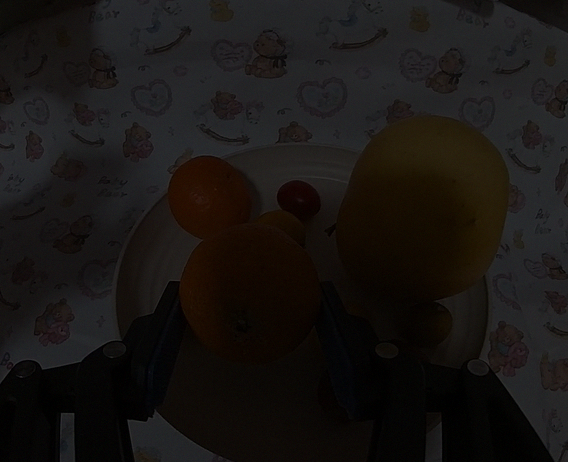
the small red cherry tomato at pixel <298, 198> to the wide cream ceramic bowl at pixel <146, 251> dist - 9.4 cm.
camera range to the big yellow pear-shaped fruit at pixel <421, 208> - 10.8 cm.
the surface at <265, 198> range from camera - 20.7 cm.
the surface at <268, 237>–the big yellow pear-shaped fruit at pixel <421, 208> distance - 5.7 cm.
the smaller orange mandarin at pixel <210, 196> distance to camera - 16.3 cm.
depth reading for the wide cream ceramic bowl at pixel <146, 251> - 16.6 cm.
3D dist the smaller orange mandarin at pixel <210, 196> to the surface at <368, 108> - 13.7 cm.
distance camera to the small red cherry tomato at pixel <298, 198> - 19.2 cm.
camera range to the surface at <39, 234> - 19.5 cm.
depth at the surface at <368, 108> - 21.8 cm.
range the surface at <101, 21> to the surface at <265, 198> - 18.0 cm.
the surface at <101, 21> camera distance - 16.5 cm.
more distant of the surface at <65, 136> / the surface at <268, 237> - The surface at <65, 136>.
